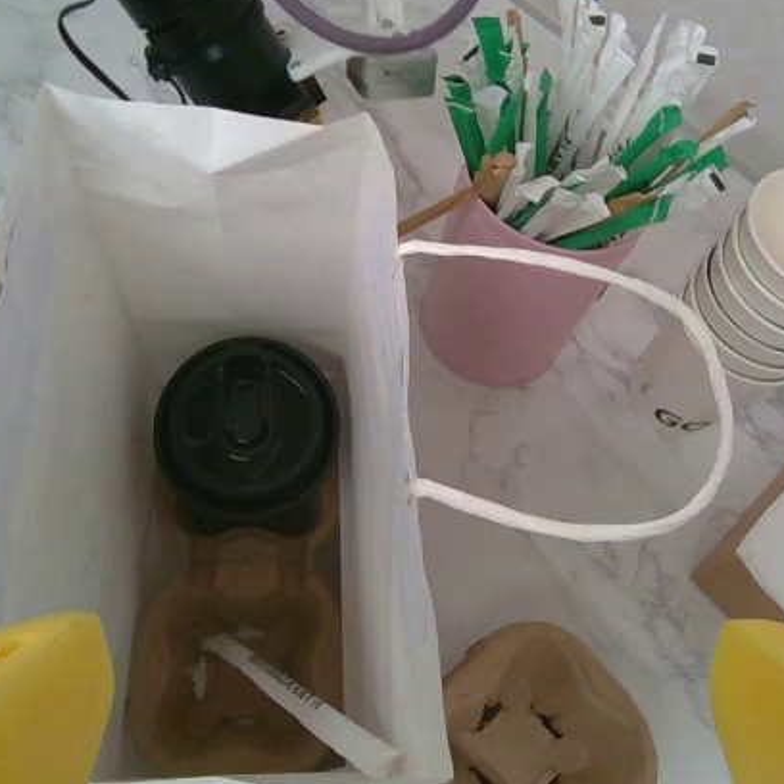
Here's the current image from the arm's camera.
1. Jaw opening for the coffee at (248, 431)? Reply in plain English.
The coffee at (248, 431) has a width of 3.4 in.
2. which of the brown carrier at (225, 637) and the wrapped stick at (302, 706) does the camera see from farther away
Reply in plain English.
From the camera's viewpoint, the farther of the brown carrier at (225, 637) and the wrapped stick at (302, 706) is the brown carrier.
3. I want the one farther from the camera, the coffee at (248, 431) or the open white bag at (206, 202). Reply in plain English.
Checking the coffee at (248, 431) against the open white bag at (206, 202), the farther from the camera turns out to be the coffee.
